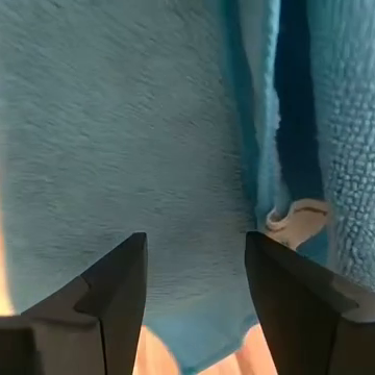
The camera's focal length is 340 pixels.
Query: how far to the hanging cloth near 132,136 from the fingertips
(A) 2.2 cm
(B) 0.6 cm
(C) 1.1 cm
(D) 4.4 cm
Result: D
